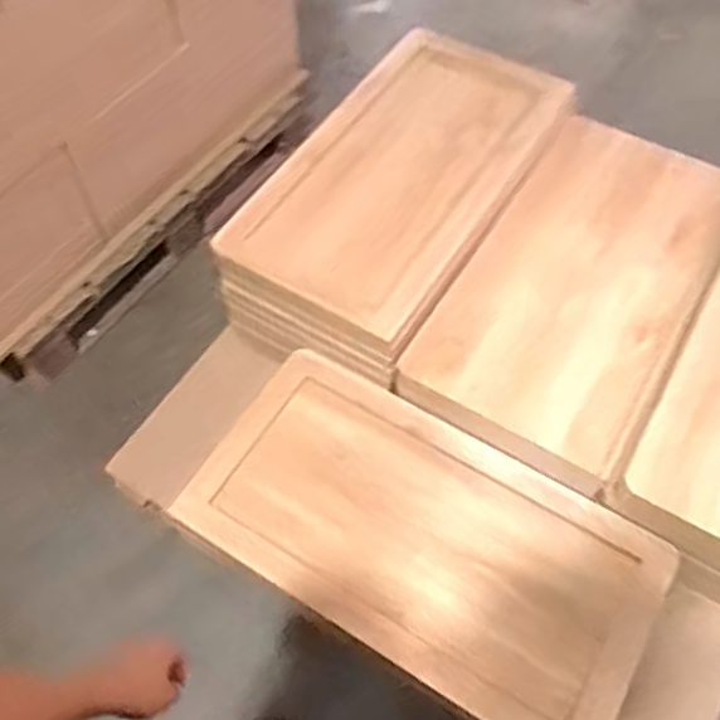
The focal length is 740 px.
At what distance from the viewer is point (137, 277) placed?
5.695ft

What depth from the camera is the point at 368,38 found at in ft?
7.25

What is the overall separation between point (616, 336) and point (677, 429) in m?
0.19

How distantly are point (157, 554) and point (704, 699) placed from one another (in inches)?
40.57

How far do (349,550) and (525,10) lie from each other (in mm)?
1754

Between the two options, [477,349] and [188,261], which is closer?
[477,349]

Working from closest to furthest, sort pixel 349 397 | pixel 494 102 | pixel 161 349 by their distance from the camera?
pixel 349 397, pixel 494 102, pixel 161 349

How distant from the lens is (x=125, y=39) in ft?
4.59

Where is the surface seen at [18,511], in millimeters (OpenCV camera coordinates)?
(-735, 326, 1583)

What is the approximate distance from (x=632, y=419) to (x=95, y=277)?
1.15 meters

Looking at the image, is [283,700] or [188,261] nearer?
[283,700]

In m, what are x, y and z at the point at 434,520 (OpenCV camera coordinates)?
(0.126, 0.269, 1.236)

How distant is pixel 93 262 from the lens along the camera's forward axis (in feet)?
5.30

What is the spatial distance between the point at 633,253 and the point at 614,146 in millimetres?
262

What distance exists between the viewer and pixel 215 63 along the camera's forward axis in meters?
1.62

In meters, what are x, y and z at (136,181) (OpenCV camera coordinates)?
(-0.493, -0.393, 1.625)

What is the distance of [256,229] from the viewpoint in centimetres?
134.4

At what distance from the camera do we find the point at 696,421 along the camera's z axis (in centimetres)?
115.3

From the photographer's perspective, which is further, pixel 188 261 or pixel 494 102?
pixel 188 261

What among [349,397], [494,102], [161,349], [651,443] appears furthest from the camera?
[161,349]

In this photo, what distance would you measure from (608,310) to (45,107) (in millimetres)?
1078

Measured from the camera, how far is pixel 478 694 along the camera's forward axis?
42.44 inches

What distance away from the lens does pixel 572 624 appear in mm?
1128
